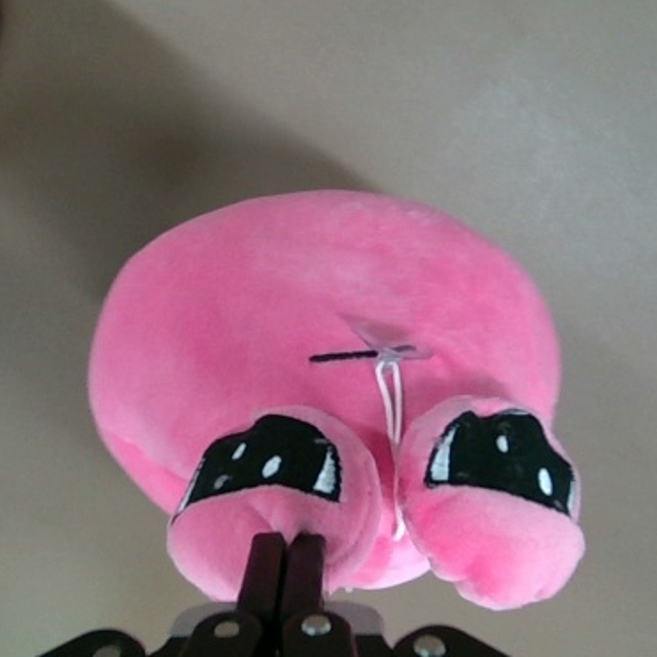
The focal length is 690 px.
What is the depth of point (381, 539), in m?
0.180
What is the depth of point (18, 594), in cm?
57.6
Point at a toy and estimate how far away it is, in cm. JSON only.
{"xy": [332, 337], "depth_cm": 21.6}
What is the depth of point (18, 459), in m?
0.539
